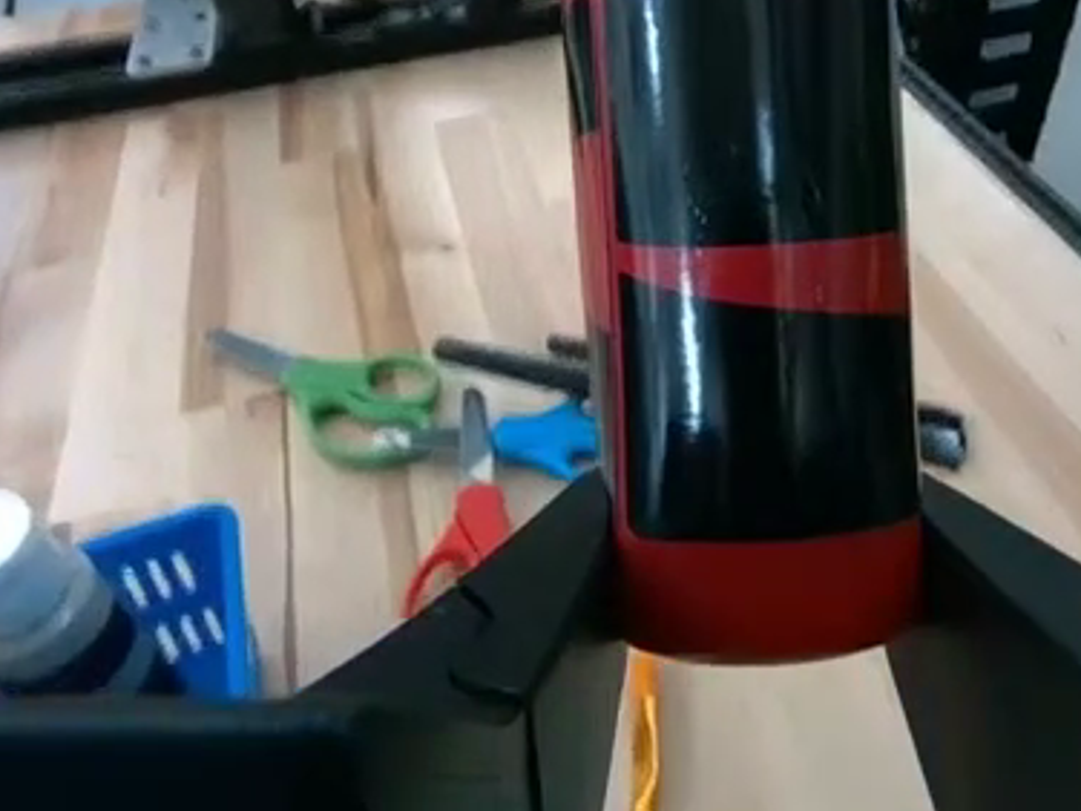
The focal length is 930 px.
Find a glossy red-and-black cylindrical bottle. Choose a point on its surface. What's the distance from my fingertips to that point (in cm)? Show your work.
Where the fingertips would meet: pixel (759, 502), depth ≈ 11.0 cm
Glossy red-and-black cylindrical bottle: pixel (734, 245), depth ≈ 8.2 cm
Forward = object depth − fingertip depth = 8.2 − 11.0 = -2.8 cm
Right of the fingertips ≈ -0.5 cm
Down from the fingertips ≈ -2.7 cm
Straight-line distance = √(forward² + right² + down²) = √((-2.8)² + (-0.5)² + (-2.7)²) = 3.9 cm
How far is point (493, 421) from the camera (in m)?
0.372
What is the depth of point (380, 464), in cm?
35.8
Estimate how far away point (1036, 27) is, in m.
0.727
